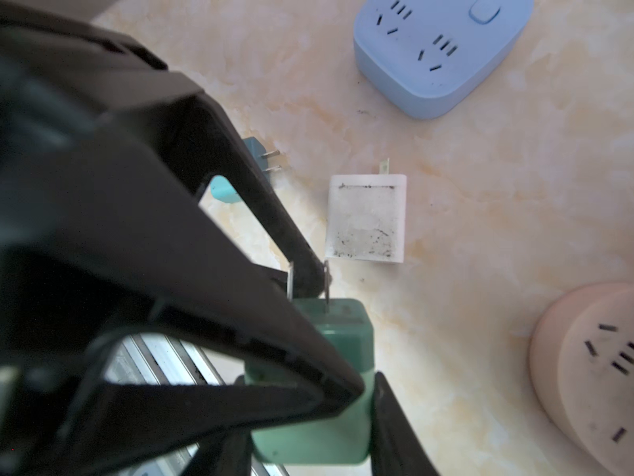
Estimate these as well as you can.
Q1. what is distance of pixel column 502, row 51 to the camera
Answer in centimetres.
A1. 18.1 centimetres, roughly.

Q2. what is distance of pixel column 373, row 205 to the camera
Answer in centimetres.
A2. 18.3 centimetres, roughly.

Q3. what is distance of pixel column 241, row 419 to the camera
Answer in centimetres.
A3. 6.3 centimetres, roughly.

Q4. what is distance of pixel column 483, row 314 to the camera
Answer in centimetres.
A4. 18.9 centimetres, roughly.

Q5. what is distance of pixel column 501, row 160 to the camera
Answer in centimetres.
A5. 19.8 centimetres, roughly.

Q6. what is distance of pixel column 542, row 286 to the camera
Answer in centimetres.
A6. 18.4 centimetres, roughly.

